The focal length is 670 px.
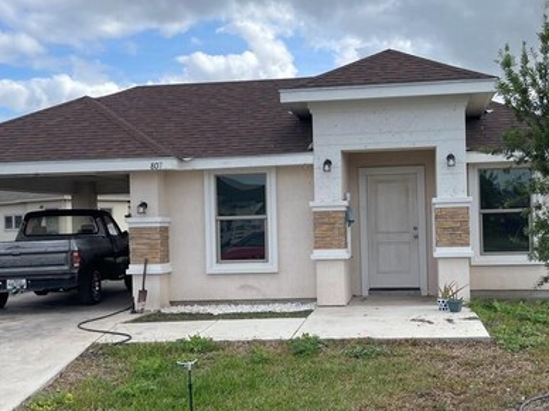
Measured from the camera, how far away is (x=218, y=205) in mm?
11868

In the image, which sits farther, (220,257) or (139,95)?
(139,95)

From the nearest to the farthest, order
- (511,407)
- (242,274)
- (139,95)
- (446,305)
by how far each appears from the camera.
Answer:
(511,407) → (446,305) → (242,274) → (139,95)

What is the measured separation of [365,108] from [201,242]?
370cm

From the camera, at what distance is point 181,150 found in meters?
11.9

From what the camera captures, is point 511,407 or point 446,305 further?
point 446,305

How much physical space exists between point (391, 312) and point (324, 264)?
149 cm

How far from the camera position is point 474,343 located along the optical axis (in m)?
7.74

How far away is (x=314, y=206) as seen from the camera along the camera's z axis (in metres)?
10.8

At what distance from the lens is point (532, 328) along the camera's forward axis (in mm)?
8434

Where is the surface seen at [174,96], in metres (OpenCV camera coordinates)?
(-2.10, -2.31, 14.50)

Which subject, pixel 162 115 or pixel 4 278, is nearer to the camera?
pixel 4 278

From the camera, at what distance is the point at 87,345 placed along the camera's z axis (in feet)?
28.4

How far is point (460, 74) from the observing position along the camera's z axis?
10138mm

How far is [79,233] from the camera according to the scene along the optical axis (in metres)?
13.1

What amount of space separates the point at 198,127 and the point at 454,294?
5.68 m

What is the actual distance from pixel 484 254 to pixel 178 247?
17.5ft

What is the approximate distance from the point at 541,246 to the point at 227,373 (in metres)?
3.40

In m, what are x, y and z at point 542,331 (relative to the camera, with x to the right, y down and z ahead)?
(3.43, 1.61, 8.32)

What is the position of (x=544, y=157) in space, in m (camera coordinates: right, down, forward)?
(2.03, -0.36, 4.93)

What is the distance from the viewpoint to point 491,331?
8.38 meters

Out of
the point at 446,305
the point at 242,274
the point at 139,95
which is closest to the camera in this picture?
the point at 446,305

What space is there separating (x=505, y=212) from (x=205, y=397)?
7.20 metres
